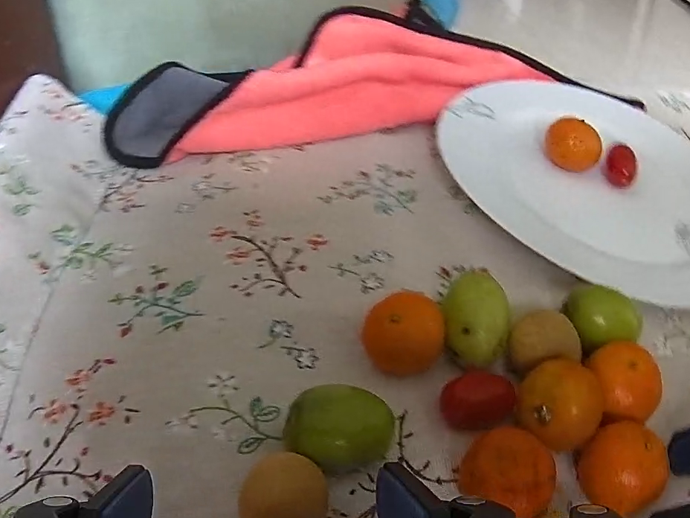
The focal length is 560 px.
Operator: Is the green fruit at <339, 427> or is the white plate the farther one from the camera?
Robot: The white plate
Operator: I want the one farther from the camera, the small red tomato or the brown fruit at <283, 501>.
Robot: The small red tomato
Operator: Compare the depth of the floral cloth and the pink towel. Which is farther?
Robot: The pink towel
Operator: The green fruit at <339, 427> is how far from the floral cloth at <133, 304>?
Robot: 11.2 centimeters
